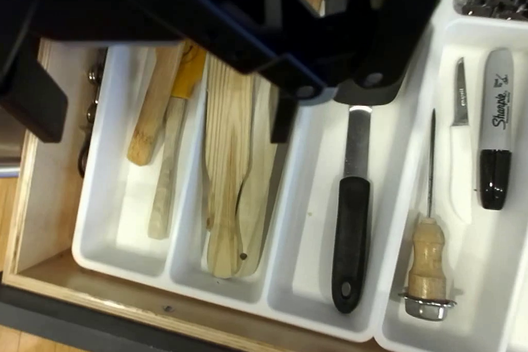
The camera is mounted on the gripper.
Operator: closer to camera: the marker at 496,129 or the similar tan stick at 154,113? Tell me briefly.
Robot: The marker, it seems.
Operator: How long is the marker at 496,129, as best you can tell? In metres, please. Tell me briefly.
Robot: Maybe 0.140 m.
